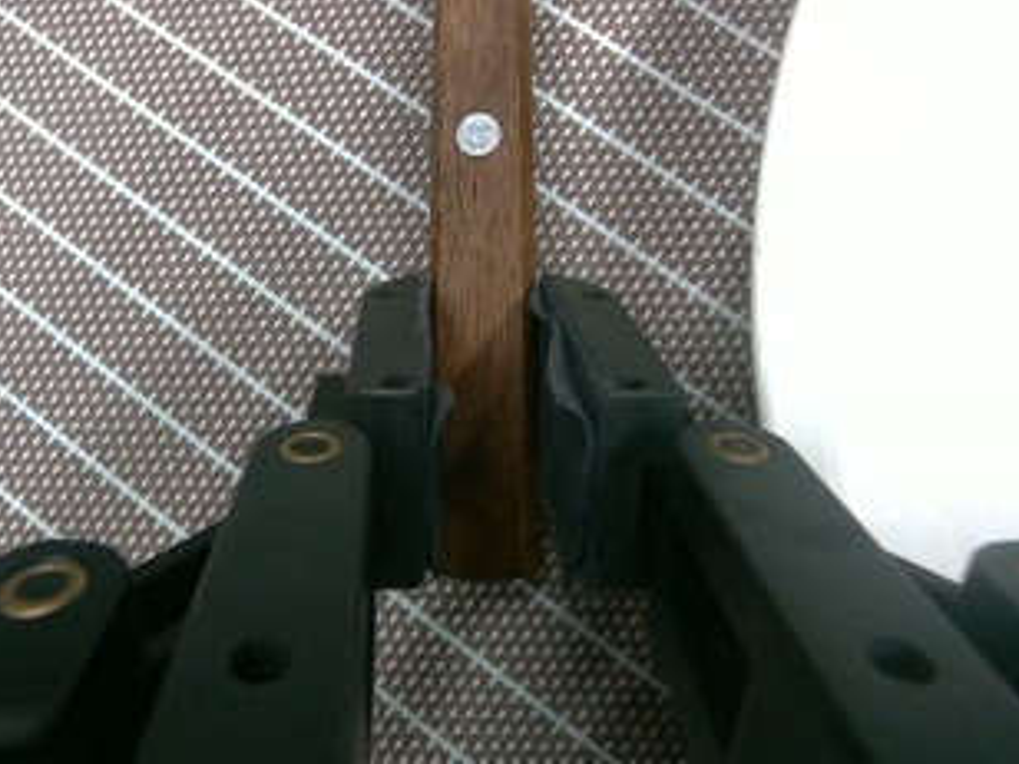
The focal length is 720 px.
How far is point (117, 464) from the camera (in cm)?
11.3
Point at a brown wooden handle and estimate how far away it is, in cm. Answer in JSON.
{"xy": [484, 203], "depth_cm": 10.0}
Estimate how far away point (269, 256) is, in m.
0.114
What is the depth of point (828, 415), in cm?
7.2
